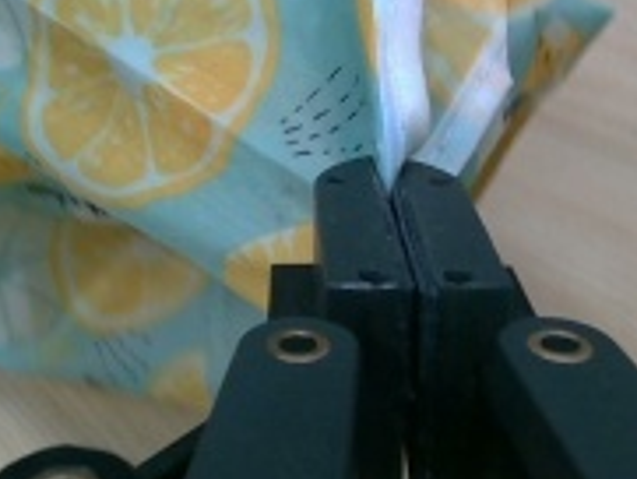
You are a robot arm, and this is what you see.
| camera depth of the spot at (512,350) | 6.9cm. |
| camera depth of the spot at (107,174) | 14.9cm. |
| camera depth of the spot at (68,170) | 15.5cm. |
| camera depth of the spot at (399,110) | 11.3cm. |
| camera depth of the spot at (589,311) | 22.7cm. |
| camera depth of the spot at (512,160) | 26.9cm. |
